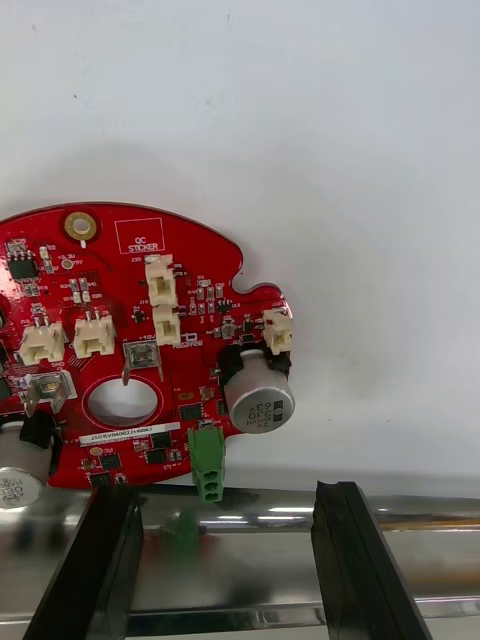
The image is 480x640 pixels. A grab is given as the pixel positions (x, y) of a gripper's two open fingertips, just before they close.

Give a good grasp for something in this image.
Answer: [[191, 368], [309, 365]]

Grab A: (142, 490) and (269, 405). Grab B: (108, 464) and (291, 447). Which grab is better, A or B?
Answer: B

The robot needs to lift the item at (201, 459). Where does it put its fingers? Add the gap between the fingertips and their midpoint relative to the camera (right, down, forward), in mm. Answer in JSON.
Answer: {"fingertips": [[151, 462], [256, 447]], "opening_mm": 32, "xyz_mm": [-8, 43, 117]}

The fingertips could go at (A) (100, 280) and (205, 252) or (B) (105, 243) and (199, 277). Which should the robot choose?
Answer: A

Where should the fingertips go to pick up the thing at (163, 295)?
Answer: [[49, 284], [264, 279]]

